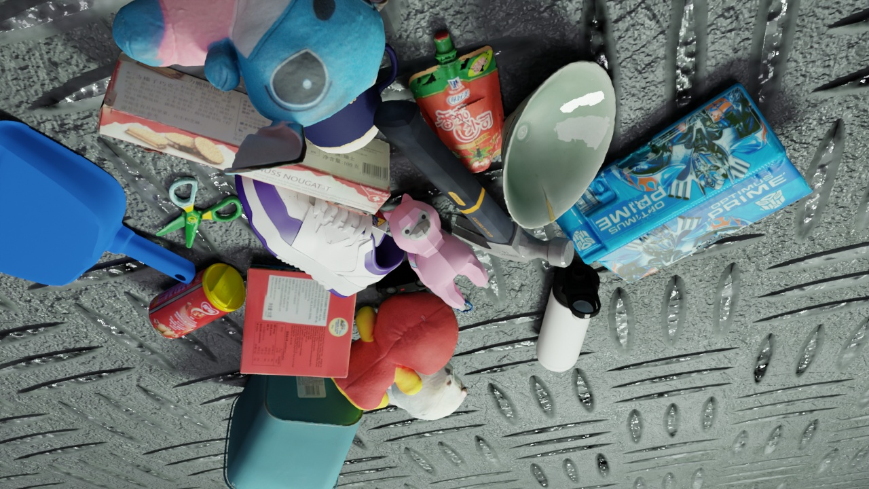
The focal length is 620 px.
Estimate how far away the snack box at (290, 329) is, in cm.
83.9
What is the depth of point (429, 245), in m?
0.710
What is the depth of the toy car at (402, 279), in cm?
84.6
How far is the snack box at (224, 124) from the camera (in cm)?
61.5
